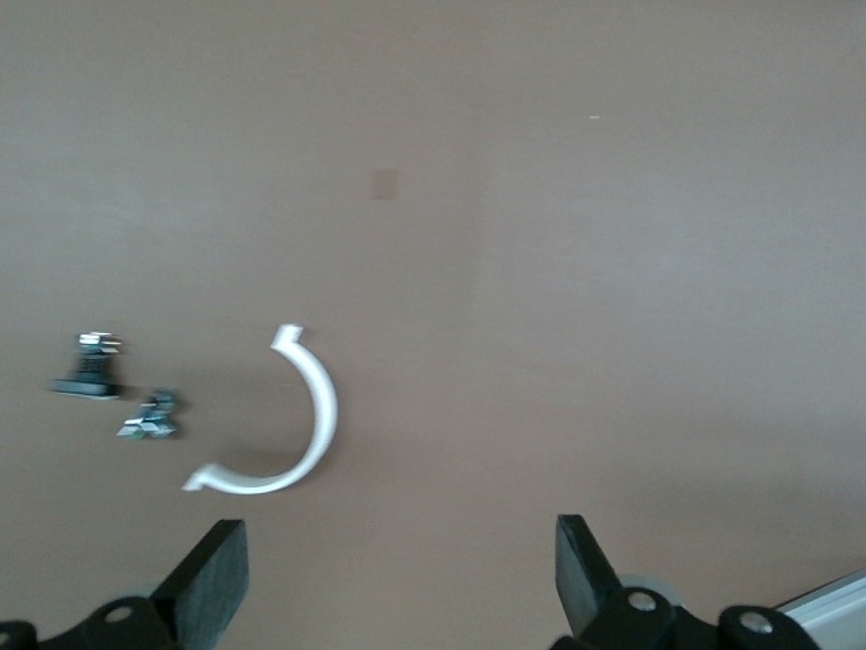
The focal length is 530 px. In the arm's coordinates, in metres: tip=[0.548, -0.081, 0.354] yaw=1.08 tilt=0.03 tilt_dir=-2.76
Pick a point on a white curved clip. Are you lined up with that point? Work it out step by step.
White curved clip: pixel (325, 416)
Where the gripper would land: (436, 368)
Gap right in the image ≈ -0.111 m
Gap up in the image ≈ -0.045 m
Image right, in the arm's axes = (cos(yaw), sin(yaw)) = (cos(1.08), sin(1.08)) = (0.471, 0.882)
Image up, in the arm's axes = (-sin(yaw), cos(yaw)) = (-0.882, 0.471)
Move = gap right · image right + gap up · image up = -0.111 · (0.471, 0.882) + (-0.045) · (-0.882, 0.471) = (-0.013, -0.119) m
New position = tip + move = (0.548, -0.081) + (-0.013, -0.119) = (0.535, -0.200) m
Distance to move = √((-0.013)² + (-0.119)²) = 0.120 m
Lined up (within 0.02 m)? 0.120 ≥ 0.02, so no
